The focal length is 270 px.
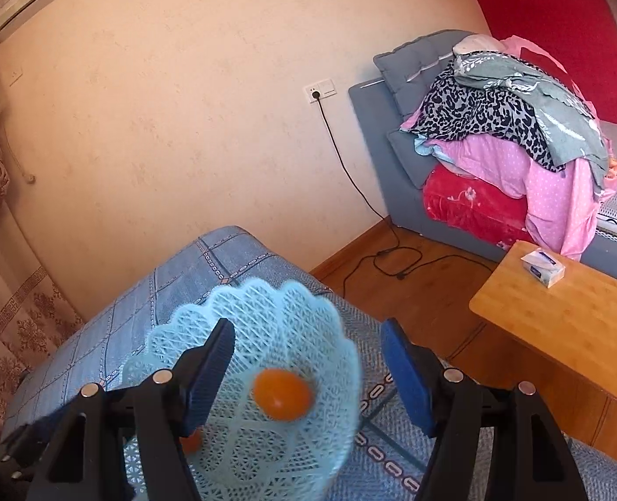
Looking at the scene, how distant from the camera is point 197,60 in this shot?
87.3cm

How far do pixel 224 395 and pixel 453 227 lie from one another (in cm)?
125.3

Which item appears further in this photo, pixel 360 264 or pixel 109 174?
pixel 360 264

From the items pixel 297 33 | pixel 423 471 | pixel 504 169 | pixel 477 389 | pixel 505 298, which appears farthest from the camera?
pixel 297 33

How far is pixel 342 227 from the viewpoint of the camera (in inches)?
58.30

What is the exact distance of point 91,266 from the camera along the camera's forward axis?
0.896 metres

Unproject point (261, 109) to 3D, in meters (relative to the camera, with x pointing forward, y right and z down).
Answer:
(1.083, -0.210, -0.638)

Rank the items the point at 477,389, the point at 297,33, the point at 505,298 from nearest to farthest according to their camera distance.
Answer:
the point at 477,389
the point at 505,298
the point at 297,33

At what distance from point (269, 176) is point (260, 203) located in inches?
5.23

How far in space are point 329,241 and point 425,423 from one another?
4.611 ft

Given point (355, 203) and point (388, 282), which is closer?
point (388, 282)

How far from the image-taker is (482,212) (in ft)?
3.118

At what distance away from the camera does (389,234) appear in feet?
5.243

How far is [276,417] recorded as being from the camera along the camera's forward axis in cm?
15.2

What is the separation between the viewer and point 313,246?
1422 mm

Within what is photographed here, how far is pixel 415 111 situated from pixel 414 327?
3.434 ft

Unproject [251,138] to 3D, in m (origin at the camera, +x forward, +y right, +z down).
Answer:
(1.106, -0.253, -0.498)

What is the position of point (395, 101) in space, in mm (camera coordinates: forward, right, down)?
(1213, 460, -789)

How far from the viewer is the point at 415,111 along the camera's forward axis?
117.0 cm

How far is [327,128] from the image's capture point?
126.2cm

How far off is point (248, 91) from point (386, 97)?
706 mm

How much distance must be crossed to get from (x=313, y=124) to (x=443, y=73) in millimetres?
764
